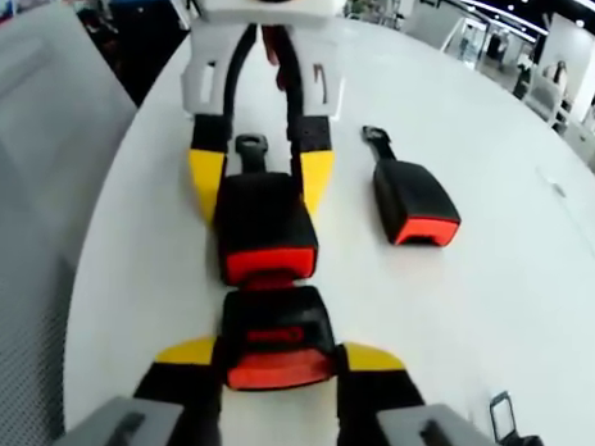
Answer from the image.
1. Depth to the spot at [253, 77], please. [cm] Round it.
About 36 cm.
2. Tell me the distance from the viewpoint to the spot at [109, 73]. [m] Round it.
About 0.23 m.
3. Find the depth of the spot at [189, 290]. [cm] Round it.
About 14 cm.
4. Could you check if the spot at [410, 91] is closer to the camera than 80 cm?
Yep.
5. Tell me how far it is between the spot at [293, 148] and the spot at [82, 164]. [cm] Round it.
About 19 cm.
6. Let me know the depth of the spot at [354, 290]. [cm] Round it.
About 15 cm.
